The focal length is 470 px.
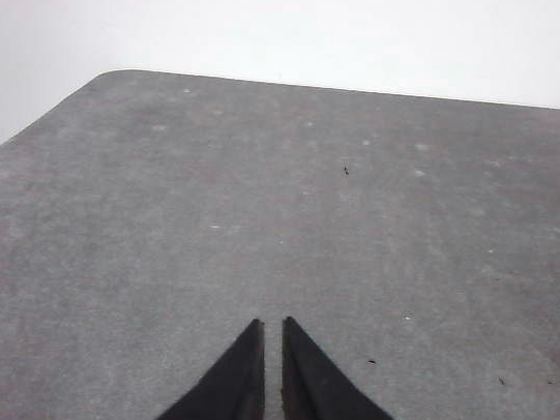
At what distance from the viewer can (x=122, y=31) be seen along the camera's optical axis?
0.691m

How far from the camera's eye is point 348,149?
53.0cm

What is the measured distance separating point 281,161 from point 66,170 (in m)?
0.208

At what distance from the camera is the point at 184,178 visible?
1.457 ft

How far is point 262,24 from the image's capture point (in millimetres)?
677

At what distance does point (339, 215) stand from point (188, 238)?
5.14 inches

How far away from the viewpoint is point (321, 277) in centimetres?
33.1

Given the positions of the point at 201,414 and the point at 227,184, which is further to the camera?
the point at 227,184

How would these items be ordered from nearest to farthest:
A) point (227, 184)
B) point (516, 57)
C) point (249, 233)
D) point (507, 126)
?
point (249, 233), point (227, 184), point (507, 126), point (516, 57)

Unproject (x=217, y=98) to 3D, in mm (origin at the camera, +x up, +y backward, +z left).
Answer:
(152, -646, 85)

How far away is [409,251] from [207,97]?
0.392 metres

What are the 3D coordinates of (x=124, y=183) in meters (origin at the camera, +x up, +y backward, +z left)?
(0.024, -0.428, 0.142)

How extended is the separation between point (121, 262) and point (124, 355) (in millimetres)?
87

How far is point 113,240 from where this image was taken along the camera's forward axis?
351 mm

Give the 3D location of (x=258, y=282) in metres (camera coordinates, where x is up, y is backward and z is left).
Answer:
(-0.050, -0.322, 0.015)

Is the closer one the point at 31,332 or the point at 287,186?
the point at 31,332

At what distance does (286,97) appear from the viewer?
26.48 inches

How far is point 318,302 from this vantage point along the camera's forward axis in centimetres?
31.0

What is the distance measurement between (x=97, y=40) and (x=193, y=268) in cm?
51.2

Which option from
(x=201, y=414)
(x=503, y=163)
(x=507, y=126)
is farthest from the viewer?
(x=507, y=126)

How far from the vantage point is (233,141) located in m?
0.527

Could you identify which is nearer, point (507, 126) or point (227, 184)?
point (227, 184)

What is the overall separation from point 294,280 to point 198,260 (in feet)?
0.235
